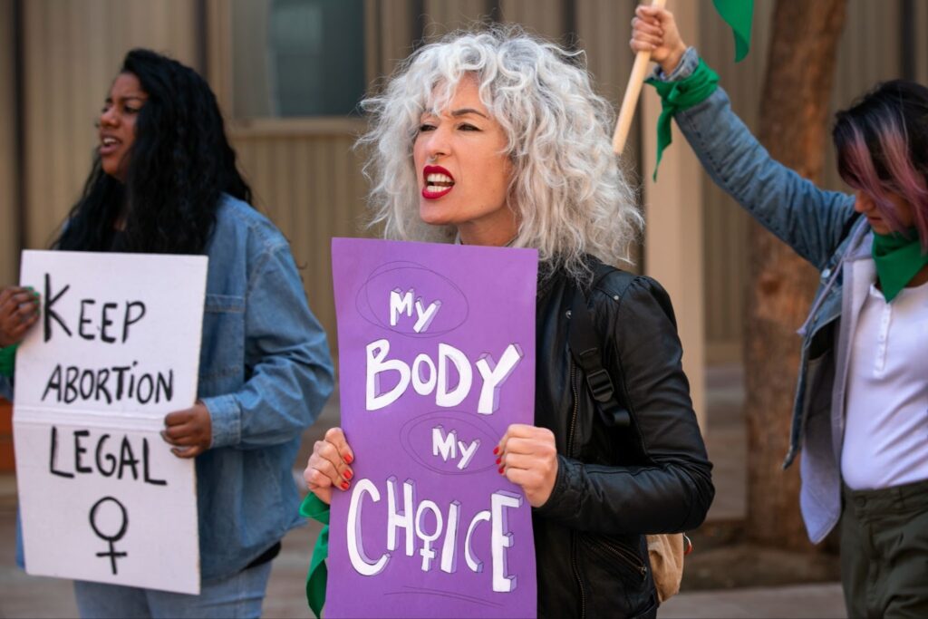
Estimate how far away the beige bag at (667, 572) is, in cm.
478.5
